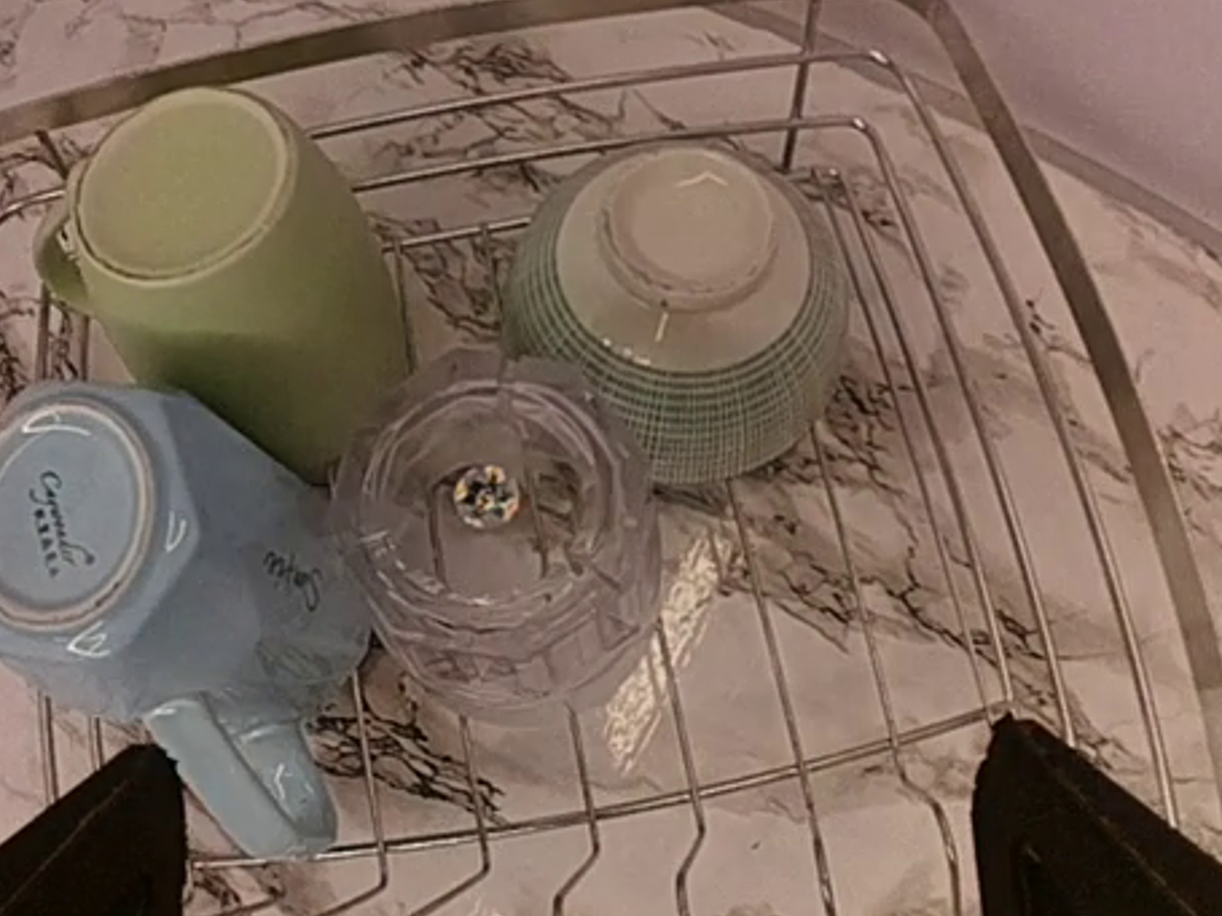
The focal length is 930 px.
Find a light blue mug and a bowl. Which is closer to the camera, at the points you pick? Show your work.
Light blue mug: pixel (146, 565), depth ≈ 15.5 cm
Bowl: pixel (678, 269), depth ≈ 24.1 cm
Compare the depths: 15.5 < 24.1
Closer: light blue mug
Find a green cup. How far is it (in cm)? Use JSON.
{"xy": [213, 237], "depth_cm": 19.4}
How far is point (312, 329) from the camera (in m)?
0.217
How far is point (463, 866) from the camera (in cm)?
24.9
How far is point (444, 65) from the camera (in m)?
0.377
